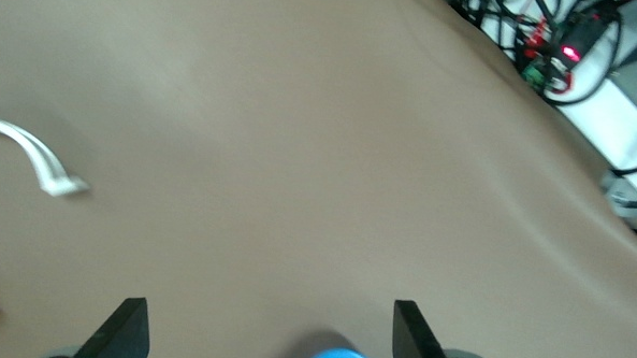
### How far to the left or right of where the gripper is pointing is the white curved clamp?
8.3 inches left or so.

### What's the tool-frame vertical offset between the gripper's line and the white curved clamp?
Looks like 1.1 inches up.

### How far should I advance the hand so its fingertips are level with the white curved clamp?
About 8.5 inches along the axis.

